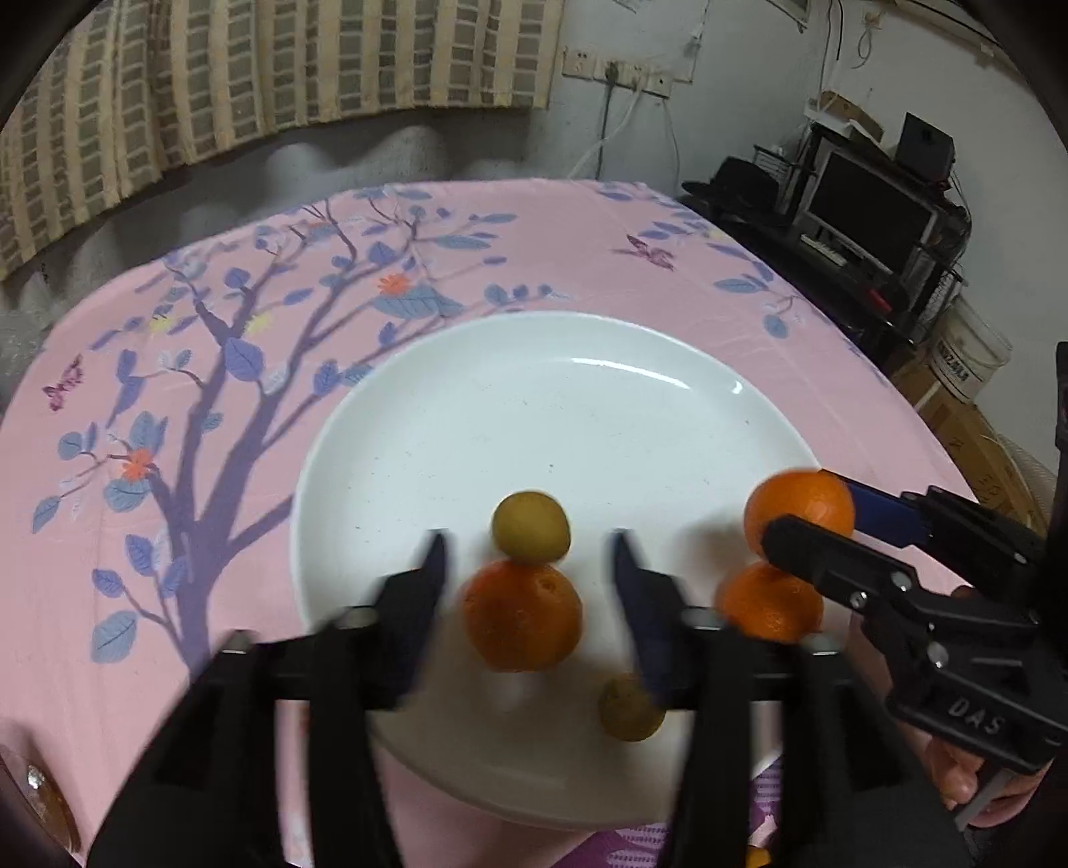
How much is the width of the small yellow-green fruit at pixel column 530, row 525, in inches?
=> Around 1.0 in.
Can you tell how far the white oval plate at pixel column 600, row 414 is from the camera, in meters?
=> Around 0.230 m.
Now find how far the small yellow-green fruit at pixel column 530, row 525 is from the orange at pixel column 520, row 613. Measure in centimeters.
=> Around 3.0 cm.
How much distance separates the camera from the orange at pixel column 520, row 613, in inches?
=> Around 4.8 in.
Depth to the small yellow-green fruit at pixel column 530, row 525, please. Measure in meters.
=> Around 0.120 m.
